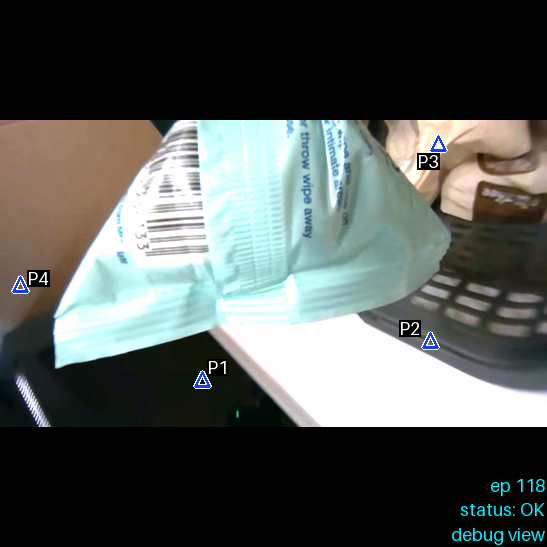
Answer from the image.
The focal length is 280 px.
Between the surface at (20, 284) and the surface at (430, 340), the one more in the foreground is the surface at (430, 340).
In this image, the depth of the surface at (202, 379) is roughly 50.9 cm.
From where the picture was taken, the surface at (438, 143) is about 31.6 cm away.
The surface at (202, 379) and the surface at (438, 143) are 50.7 cm apart.
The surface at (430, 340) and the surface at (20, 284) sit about 80.2 cm from each other.
